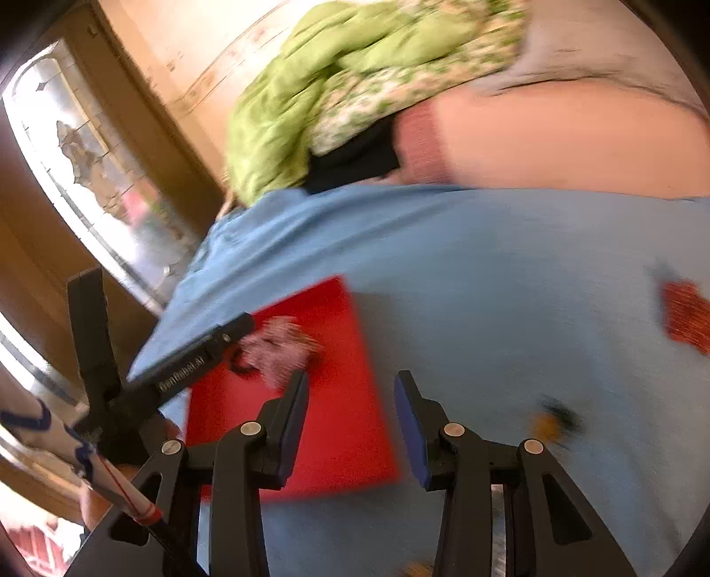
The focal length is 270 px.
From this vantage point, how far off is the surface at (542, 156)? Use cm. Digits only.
31.6
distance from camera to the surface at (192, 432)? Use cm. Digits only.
26.7
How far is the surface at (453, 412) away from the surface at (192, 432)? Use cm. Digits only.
29.5
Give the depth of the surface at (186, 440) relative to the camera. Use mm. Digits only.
251
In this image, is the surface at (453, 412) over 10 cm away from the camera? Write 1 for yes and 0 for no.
1
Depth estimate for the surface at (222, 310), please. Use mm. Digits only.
429
